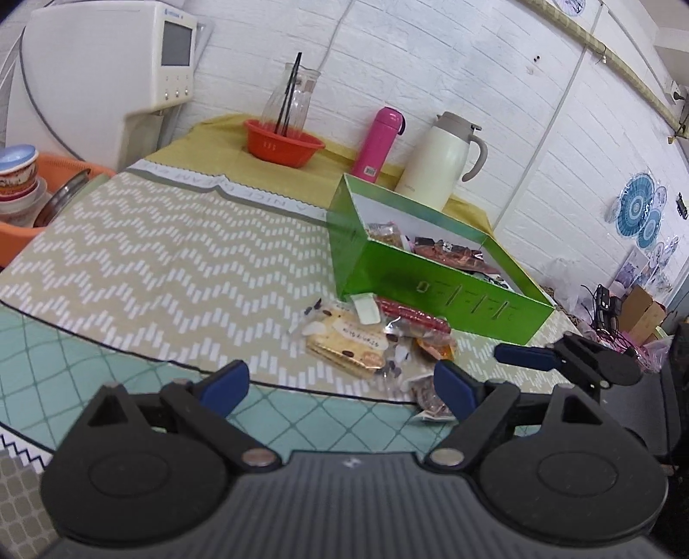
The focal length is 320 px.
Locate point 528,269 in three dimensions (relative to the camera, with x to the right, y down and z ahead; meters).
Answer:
(0.649, -0.062, 1.081)

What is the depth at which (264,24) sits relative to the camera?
545 mm

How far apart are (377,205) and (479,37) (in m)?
0.631

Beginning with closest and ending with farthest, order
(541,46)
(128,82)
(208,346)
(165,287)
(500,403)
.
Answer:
(500,403) → (208,346) → (165,287) → (128,82) → (541,46)

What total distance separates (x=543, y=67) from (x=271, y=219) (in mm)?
909

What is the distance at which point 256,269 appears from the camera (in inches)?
11.54

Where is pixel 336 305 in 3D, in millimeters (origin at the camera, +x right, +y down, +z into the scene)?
(-16, 17, 280)

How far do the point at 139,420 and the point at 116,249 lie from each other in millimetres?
233

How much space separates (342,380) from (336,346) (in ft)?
0.085

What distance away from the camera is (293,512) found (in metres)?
0.044

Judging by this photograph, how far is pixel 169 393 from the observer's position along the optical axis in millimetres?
81

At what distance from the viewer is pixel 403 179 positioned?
763mm

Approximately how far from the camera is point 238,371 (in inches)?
4.81

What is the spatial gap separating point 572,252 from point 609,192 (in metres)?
0.300

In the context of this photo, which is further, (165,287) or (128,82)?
(128,82)

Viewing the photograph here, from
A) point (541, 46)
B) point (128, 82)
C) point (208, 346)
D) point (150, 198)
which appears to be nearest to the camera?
point (208, 346)

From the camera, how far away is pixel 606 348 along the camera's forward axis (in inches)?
8.13

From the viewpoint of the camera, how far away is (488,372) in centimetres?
31.2

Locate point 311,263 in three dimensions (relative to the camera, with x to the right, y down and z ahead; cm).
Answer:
(-4.7, -2.4, 34.3)

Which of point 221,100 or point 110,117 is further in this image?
point 221,100

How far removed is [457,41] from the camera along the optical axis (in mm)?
620

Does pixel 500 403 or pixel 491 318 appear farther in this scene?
pixel 491 318

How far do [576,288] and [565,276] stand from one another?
77 mm
